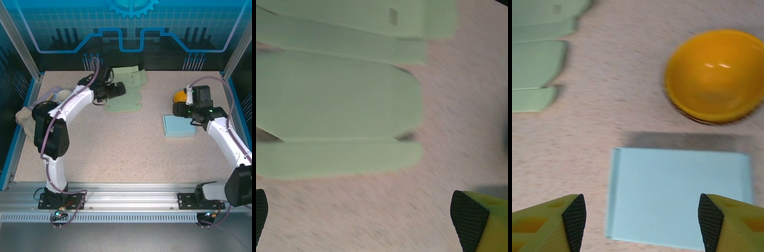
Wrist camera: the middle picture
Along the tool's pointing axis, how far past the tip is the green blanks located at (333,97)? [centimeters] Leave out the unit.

16.5

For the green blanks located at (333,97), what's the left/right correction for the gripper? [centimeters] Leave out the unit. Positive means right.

-3.2

